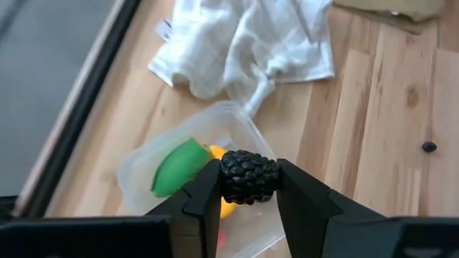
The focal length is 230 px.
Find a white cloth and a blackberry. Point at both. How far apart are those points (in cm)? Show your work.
White cloth: at (246, 45), depth ≈ 33.3 cm
Blackberry: at (251, 172), depth ≈ 9.3 cm
Offset across the image ≈ 14.0 cm
Depth offset = 33.3 - 9.3 = 24.0 cm
Distance = sqrt(offset across the image^2 + depth offset^2) = sqrt(14.0^2 + 24.0^2) = 27.8 cm
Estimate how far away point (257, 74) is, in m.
0.34
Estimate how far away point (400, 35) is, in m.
0.39
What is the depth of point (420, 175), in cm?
33.4
